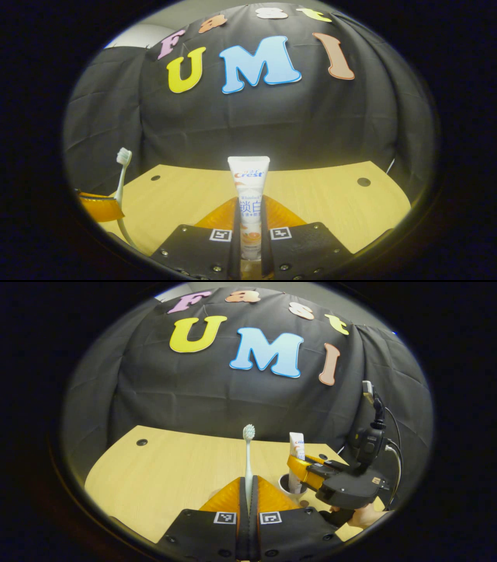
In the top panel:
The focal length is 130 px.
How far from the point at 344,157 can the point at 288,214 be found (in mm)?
549

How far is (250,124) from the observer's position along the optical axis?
53.8 centimetres

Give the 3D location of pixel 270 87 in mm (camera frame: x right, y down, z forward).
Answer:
(89, -267, 469)

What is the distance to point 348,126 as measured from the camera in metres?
0.41

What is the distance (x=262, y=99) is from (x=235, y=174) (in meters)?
0.45

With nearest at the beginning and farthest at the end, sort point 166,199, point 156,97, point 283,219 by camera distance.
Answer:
point 283,219
point 166,199
point 156,97

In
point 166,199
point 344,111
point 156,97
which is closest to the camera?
point 166,199

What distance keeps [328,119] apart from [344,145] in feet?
0.52

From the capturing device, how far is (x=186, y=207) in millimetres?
284

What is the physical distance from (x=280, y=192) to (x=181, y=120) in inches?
26.29

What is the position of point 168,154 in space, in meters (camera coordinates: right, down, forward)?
(-0.567, 0.086, 0.739)

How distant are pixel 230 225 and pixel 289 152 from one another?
0.48 meters

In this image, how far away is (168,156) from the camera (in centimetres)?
74.2

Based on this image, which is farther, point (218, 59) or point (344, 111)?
point (218, 59)

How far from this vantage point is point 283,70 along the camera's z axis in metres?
0.42

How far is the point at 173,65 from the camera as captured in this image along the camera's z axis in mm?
572

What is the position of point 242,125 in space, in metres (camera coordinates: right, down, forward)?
(-0.031, -0.092, 0.551)

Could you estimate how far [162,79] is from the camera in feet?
1.96

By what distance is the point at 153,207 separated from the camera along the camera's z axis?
25.8 cm

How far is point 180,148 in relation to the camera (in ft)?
2.29

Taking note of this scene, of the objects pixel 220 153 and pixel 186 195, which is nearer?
pixel 186 195

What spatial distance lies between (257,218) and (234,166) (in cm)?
6.9

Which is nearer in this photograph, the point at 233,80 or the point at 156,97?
the point at 233,80
